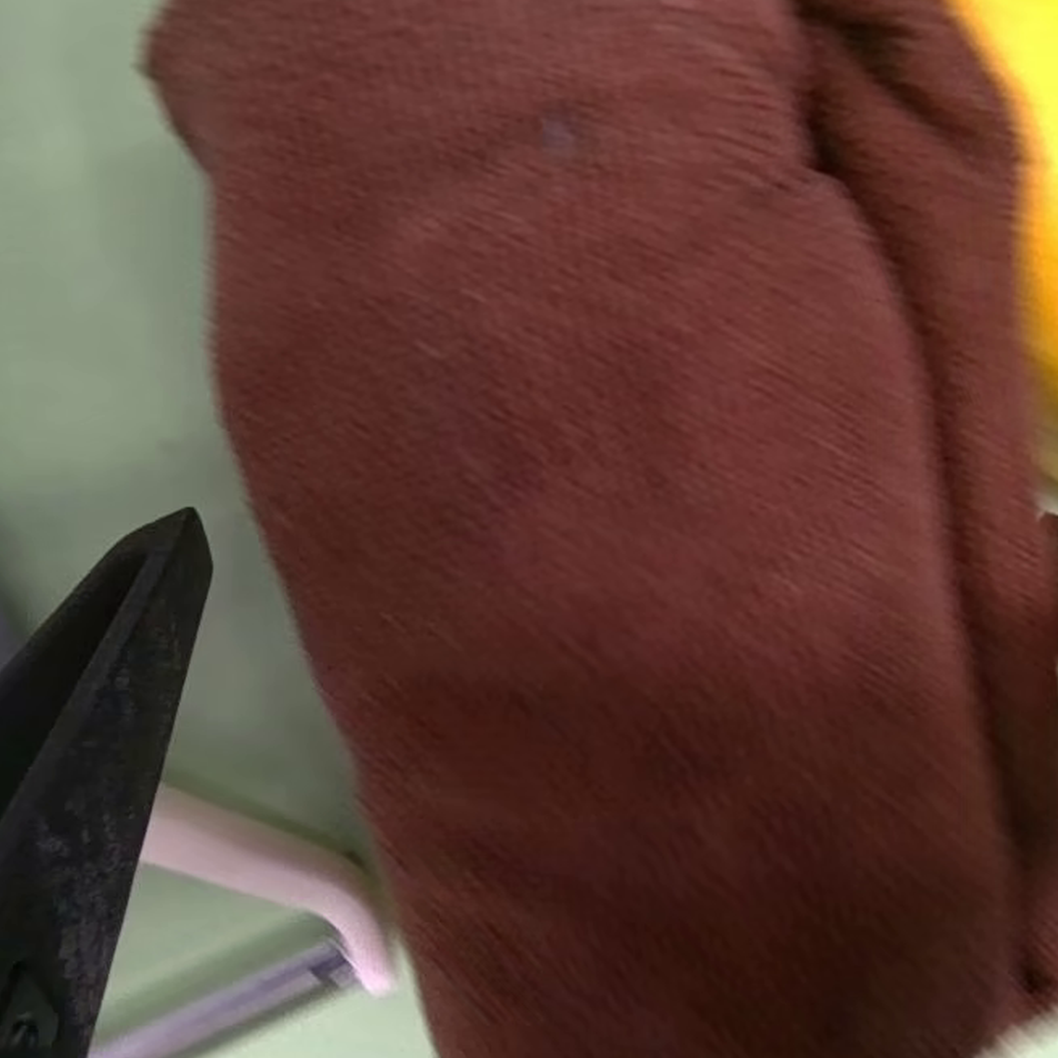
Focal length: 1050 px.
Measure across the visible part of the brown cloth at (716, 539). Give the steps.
Physical span ≈ 7.5 cm
Opposite edges: (285, 583), (1034, 508)
Span in pixels = √((1034 - 285)² + (583 - 508)²) = 753 px
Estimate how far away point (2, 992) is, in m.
0.07
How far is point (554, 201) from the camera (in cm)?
8.6
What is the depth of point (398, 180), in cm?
8.7
